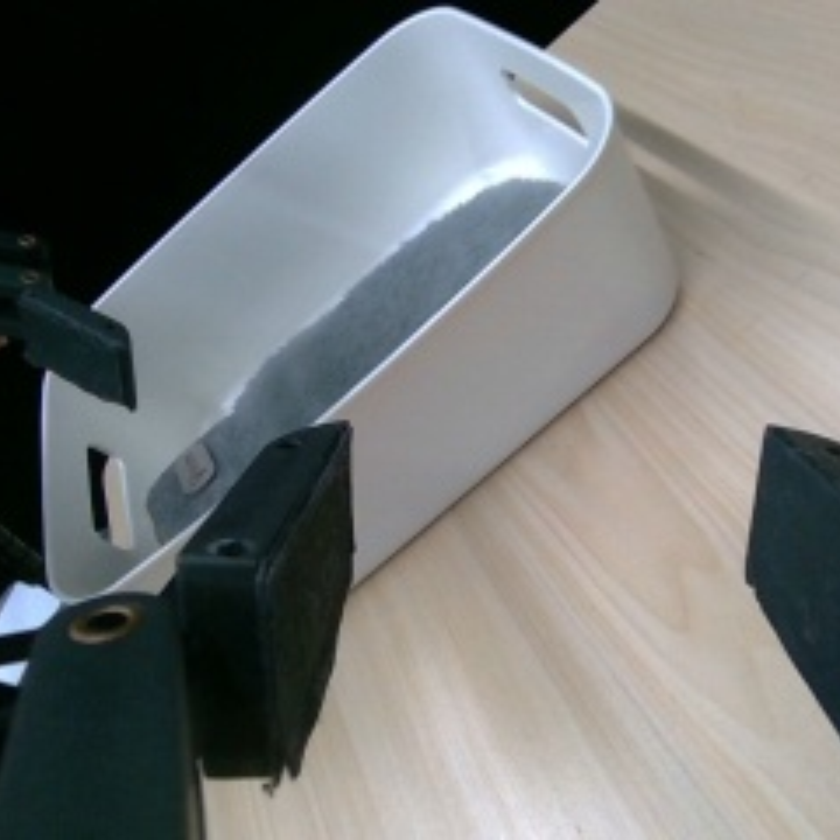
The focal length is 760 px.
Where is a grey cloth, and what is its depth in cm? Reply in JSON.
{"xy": [302, 379], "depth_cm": 32.7}
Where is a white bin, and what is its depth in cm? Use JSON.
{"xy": [456, 113], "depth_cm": 40.9}
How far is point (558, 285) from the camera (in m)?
0.267
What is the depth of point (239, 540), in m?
0.066
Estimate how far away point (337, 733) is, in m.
0.302
